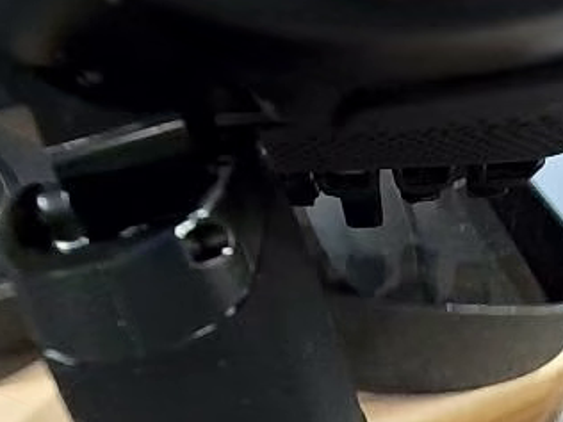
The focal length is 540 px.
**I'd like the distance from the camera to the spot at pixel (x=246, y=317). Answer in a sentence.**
The z-distance from the camera to the spot at pixel (x=246, y=317) is 2.4 in.

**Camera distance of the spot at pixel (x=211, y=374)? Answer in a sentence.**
The z-distance from the camera to the spot at pixel (x=211, y=374) is 2.4 in.

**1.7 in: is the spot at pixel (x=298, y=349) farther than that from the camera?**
yes

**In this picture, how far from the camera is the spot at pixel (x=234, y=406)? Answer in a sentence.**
The estimated depth of the spot at pixel (x=234, y=406) from the camera is 2.4 in.

